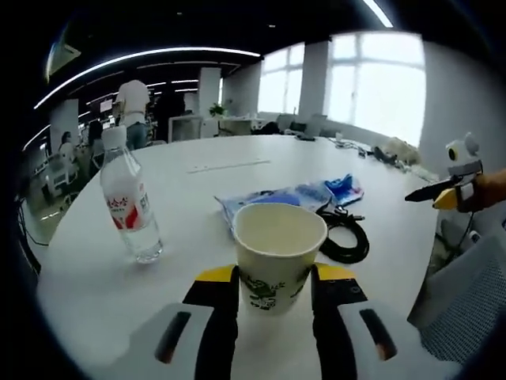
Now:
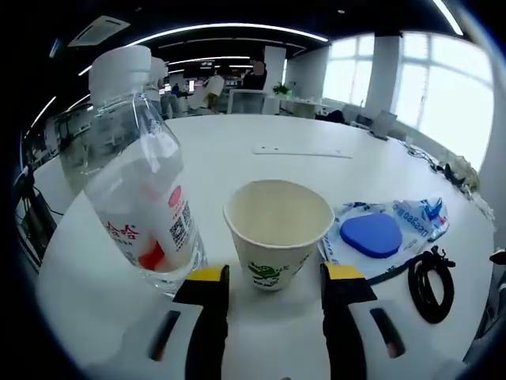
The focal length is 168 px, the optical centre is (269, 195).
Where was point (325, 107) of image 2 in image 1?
[260, 121]
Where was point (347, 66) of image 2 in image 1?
[279, 77]
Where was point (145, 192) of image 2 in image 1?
[131, 184]
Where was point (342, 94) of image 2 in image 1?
[276, 105]
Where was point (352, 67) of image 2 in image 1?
[284, 78]
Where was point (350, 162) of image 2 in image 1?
[267, 165]
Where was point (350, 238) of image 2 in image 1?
hidden
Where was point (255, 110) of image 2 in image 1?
[194, 135]
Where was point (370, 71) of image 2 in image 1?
[301, 79]
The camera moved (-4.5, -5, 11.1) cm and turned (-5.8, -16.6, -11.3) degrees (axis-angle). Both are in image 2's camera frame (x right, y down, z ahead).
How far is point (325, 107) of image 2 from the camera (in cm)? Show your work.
Same point in image 1: (260, 121)
Lens distortion: too large to triangulate
Depth ≈ 284.8 cm
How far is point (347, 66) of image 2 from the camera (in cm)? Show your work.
Same point in image 1: (279, 77)
Lens distortion: too large to triangulate
Depth ≈ 263.1 cm
